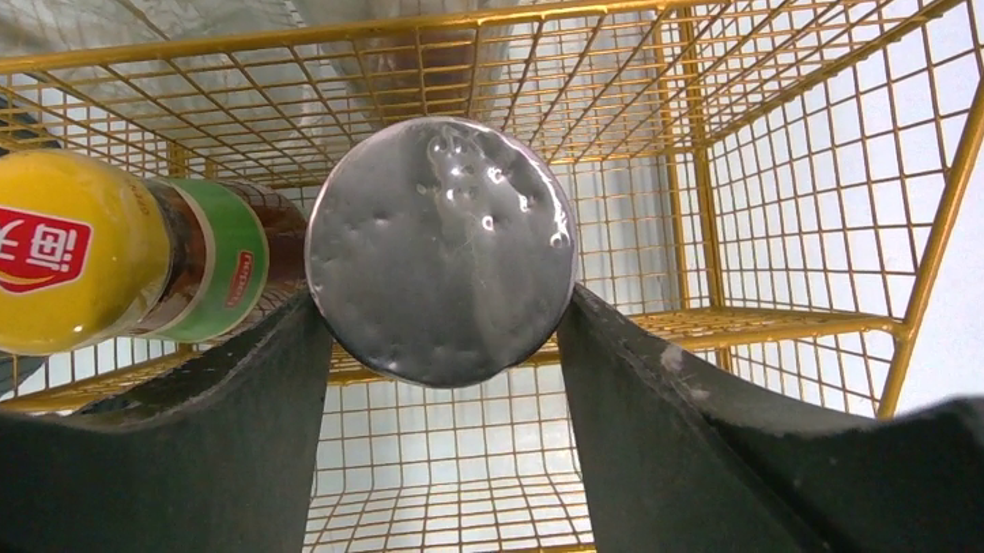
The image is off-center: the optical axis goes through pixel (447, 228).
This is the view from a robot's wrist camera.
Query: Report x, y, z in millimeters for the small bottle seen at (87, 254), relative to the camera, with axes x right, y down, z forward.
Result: (-54, 4, 87)
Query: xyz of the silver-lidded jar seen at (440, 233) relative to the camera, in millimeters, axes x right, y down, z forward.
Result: (-1, 1, 118)
